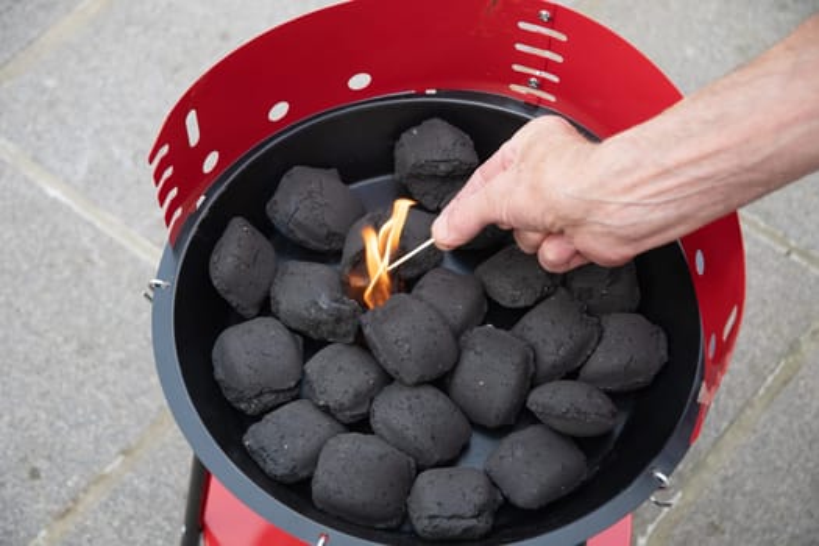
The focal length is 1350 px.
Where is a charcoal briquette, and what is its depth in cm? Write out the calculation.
Position in the image: (242, 267)
Endpoints: (239, 217), (247, 317)
Size in the image = √((247 - 239)² + (317 - 217)²) = 100 px
True size ≈ 6.1 cm
Distance = focal length · true size / size in the image = 1350 · 6.1 / 100 = 82.3 cm
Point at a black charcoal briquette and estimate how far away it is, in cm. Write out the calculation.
Position in the image: (362, 481)
Endpoints: (319, 459), (404, 499)
Size in the image = √((404 - 319)² + (499 - 459)²) = 94 px
True size ≈ 5.3 cm
Distance = focal length · true size / size in the image = 1350 · 5.3 / 94 = 76.1 cm
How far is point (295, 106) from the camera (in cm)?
86.0
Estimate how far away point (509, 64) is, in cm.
86.6
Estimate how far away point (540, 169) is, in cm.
74.8
